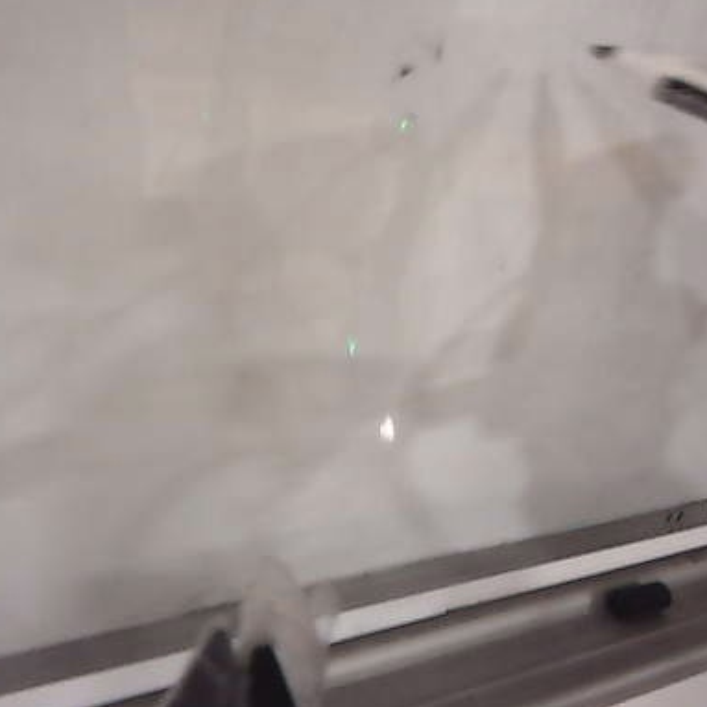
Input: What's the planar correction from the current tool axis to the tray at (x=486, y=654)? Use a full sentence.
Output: The sideways and vertical offset from the gripper's axis to the tray at (x=486, y=654) is 9.1 centimeters right and 26.7 centimeters down.
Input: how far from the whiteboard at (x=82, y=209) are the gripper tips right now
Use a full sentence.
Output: The gap from the gripper tips to the whiteboard at (x=82, y=209) is around 19.9 centimeters.
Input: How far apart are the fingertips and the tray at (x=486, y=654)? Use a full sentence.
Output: The tray at (x=486, y=654) is located 35.9 centimeters from the end effector's fingertips.
